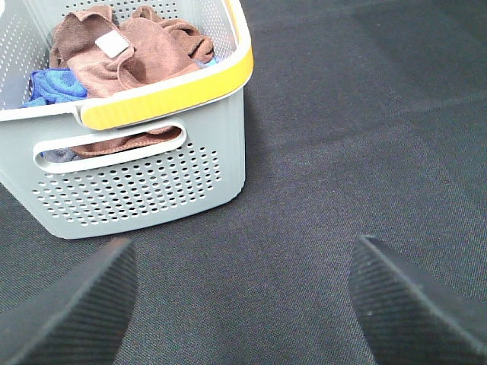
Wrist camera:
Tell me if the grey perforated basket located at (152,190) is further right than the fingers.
No.

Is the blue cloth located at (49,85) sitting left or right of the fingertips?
Left.

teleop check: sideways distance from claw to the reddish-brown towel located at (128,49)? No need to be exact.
Left: 14 cm.

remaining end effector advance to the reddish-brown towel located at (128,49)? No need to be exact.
Around 41 cm.

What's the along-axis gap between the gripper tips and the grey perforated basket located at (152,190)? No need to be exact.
Around 24 cm.

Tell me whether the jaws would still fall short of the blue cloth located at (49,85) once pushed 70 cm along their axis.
No.

